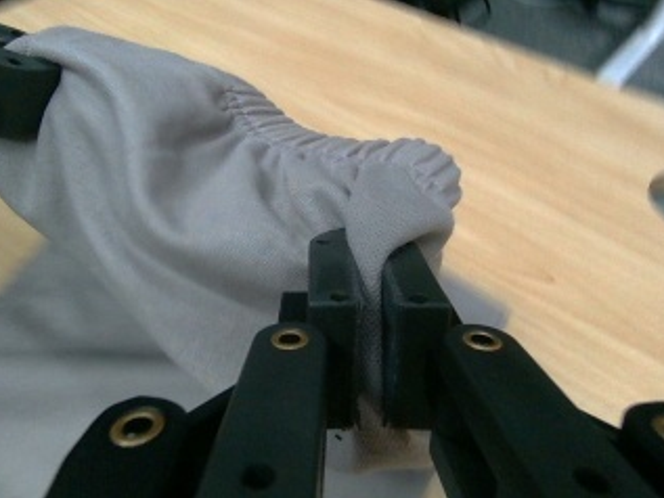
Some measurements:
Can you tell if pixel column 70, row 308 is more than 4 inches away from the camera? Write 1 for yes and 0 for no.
1

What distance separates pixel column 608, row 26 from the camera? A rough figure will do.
Close to 62 inches.

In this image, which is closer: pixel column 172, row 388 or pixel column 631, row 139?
Pixel column 172, row 388 is nearer the lens.

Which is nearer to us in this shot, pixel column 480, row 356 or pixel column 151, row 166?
Pixel column 480, row 356 is nearer the lens.

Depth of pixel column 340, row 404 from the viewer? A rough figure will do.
3 inches or so.

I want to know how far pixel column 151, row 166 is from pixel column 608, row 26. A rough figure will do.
Looks like 76 inches.

